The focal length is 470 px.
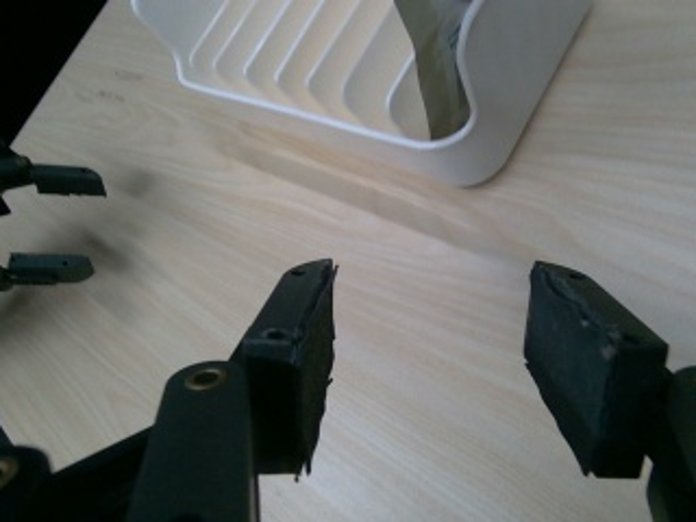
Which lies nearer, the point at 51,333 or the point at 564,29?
the point at 564,29

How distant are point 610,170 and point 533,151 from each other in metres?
0.036

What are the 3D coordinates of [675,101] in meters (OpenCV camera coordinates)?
(0.142, -0.069, 0.193)

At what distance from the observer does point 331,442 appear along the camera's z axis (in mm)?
222

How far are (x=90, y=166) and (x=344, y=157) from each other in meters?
0.274

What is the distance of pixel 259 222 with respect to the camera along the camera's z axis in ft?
0.976

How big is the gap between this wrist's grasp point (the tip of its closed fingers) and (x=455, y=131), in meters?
0.104

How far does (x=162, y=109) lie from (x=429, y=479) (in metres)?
0.357

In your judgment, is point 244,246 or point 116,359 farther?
point 116,359

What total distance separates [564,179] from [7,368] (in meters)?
0.421

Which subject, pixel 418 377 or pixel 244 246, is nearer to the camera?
pixel 418 377

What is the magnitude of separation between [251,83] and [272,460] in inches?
8.66

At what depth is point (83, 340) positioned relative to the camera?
13.69 inches

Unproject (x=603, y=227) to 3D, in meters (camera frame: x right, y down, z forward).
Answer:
(0.108, -0.014, 0.191)

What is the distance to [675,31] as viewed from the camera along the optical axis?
204 millimetres

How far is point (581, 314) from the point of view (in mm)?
75

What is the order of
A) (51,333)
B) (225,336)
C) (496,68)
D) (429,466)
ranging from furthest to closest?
(51,333) → (225,336) → (429,466) → (496,68)

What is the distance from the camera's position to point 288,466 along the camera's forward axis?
0.252 feet

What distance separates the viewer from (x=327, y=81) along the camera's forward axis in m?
0.223

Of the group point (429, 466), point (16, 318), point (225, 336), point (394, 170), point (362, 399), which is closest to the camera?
point (429, 466)

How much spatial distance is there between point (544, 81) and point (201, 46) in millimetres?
195

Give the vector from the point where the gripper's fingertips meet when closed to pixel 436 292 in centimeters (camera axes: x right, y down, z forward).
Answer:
(2.4, 0.6, 10.9)

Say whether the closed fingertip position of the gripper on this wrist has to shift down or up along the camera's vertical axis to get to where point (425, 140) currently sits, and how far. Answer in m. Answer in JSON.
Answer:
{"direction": "up", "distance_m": 0.062}

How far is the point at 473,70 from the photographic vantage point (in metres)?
0.160

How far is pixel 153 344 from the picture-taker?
0.309 meters

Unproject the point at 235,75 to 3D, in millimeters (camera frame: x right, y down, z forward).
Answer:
(-61, -102, 264)

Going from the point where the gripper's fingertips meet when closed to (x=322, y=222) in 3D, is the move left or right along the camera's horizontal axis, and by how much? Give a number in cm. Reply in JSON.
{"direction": "left", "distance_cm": 3.1}
